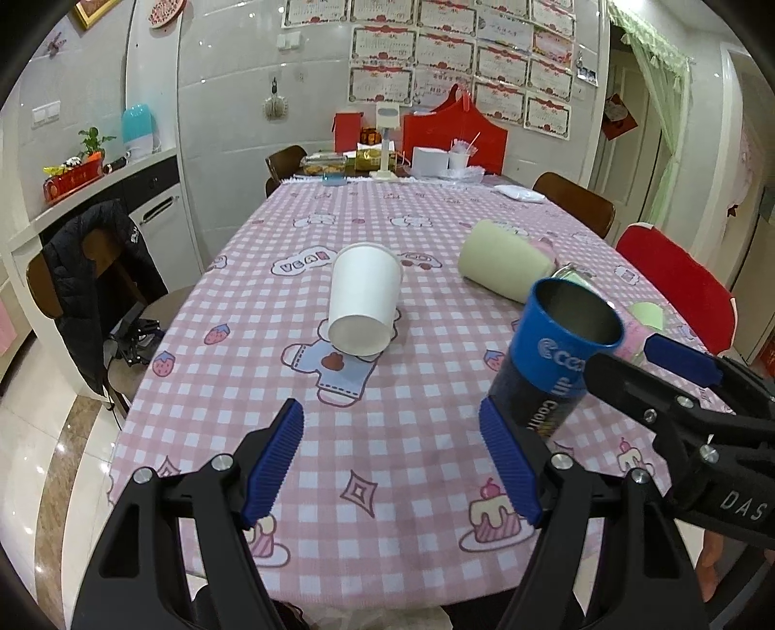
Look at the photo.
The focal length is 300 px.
Cropping slivers off the image's upper edge, which object is lost sooner, the blue can seen at (526, 372) or the white paper cup seen at (367, 272)?
Options: the blue can | the white paper cup
Answer:
the white paper cup
If this image were projected onto a thin translucent screen, which side of the blue can seen at (526, 372) would the white paper cup seen at (367, 272) seem to be on, right or left, to someone standing beside the projector?
Options: left | right
Answer:
left
From the viewpoint of someone looking back toward the camera, is the white paper cup seen at (367, 272) right of the blue can seen at (526, 372)?
Options: yes | no
Answer:
yes
